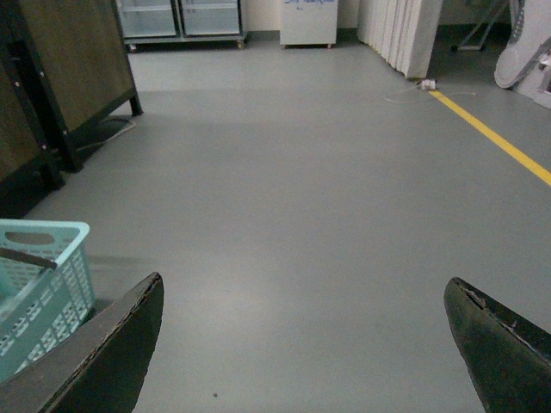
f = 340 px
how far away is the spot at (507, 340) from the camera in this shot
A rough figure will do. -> 8 cm
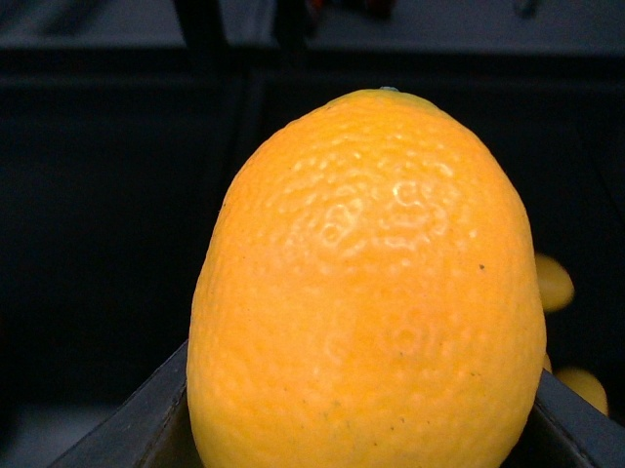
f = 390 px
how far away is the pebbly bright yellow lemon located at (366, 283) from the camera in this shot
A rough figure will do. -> 6 cm
